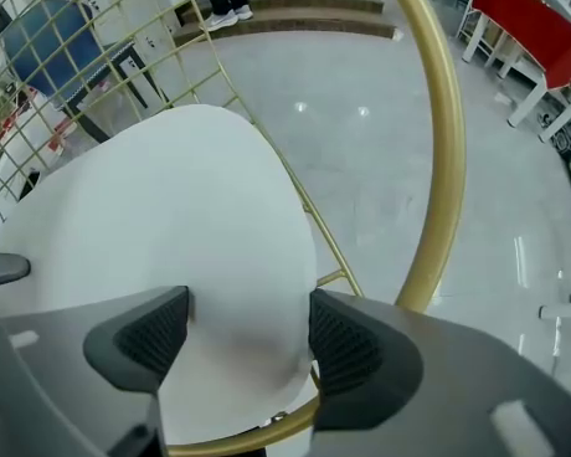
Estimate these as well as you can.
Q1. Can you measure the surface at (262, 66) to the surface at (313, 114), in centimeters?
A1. about 49.1cm

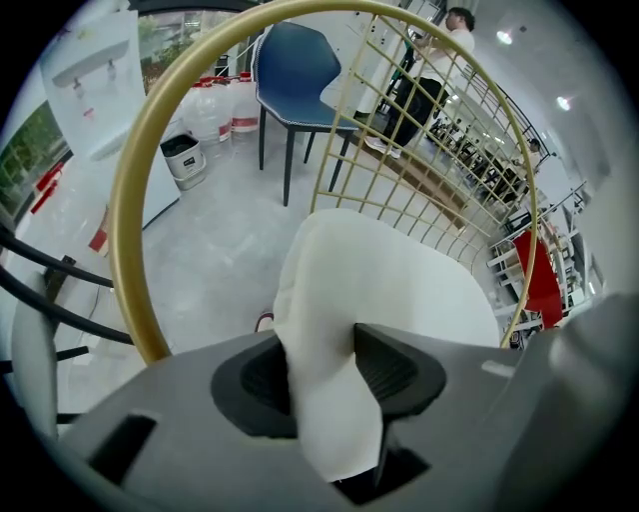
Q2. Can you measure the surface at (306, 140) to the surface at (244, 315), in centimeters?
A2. about 136.0cm

